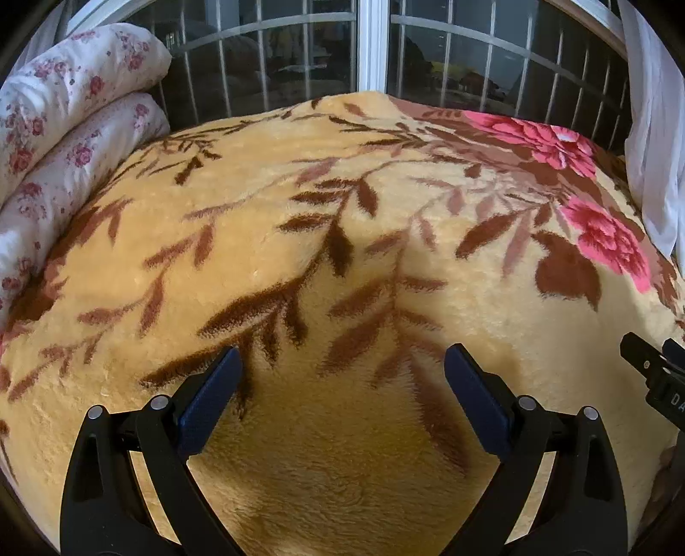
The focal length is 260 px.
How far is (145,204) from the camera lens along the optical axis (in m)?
0.208

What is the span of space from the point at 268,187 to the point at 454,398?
0.717 ft

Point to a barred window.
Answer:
(373, 51)

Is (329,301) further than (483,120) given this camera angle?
No

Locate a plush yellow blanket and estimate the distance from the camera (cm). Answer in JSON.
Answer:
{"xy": [300, 205], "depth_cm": 20.2}

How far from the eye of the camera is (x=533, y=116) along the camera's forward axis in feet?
1.565

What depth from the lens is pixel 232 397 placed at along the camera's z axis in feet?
0.345

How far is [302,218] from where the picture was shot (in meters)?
0.191

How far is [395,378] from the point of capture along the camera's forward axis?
0.119m

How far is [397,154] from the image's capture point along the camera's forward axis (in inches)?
11.05

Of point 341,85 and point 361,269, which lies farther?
point 341,85

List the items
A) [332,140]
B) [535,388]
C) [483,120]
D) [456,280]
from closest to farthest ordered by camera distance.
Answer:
[535,388] < [456,280] < [332,140] < [483,120]

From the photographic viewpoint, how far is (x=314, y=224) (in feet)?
0.617

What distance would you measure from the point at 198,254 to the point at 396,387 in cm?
15.6

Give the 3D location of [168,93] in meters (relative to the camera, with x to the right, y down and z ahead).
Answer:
(-0.492, -0.518, 0.474)

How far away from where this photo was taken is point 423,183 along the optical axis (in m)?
0.237

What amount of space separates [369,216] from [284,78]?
549 mm

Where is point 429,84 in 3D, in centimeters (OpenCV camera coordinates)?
(20.5, -46.6, 48.1)

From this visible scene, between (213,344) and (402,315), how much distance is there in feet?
0.351
